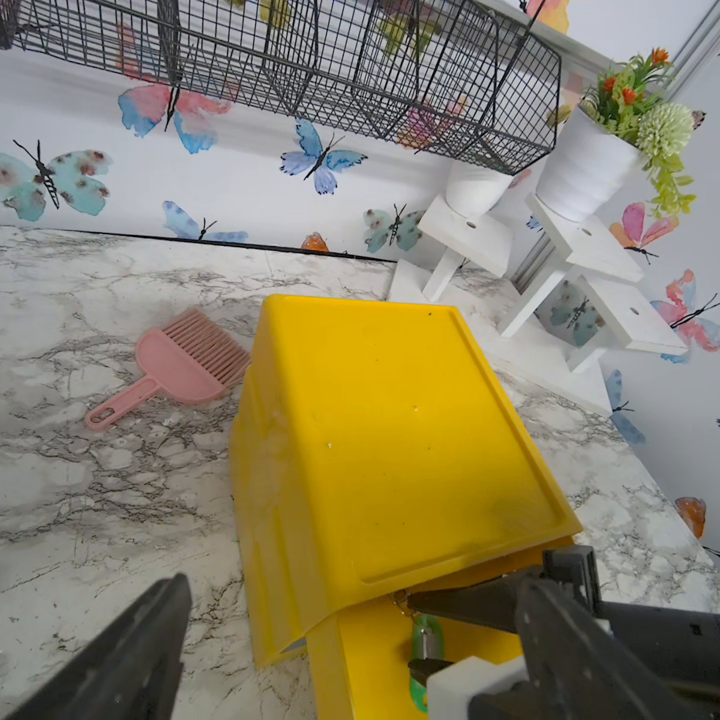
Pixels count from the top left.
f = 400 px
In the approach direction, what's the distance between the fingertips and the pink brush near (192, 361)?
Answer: That'd be 376 mm.
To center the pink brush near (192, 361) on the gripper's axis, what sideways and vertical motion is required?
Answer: Move 192 mm to the left and 127 mm down.
